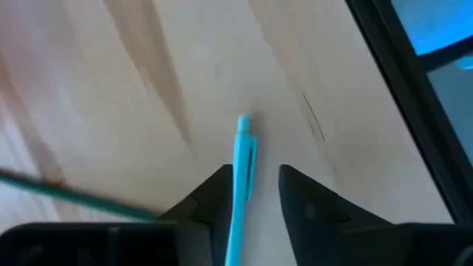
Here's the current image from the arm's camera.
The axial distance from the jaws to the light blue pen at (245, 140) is 34 millimeters.
